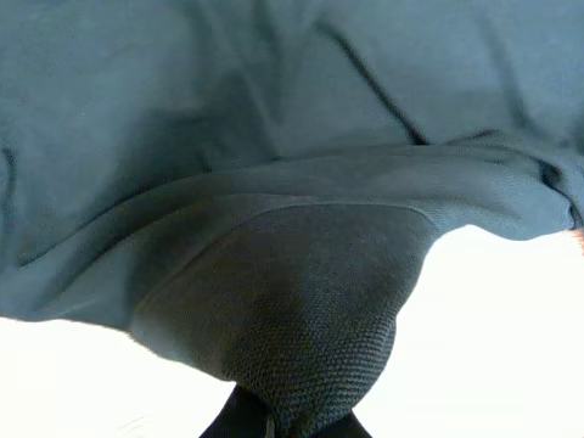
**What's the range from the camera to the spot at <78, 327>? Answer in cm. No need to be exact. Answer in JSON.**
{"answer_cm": 28}

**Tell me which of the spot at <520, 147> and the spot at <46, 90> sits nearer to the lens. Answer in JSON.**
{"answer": "spot at <46, 90>"}

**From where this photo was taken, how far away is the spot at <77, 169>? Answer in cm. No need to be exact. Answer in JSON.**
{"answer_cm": 26}

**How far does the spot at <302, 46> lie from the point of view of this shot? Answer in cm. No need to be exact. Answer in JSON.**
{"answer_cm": 25}

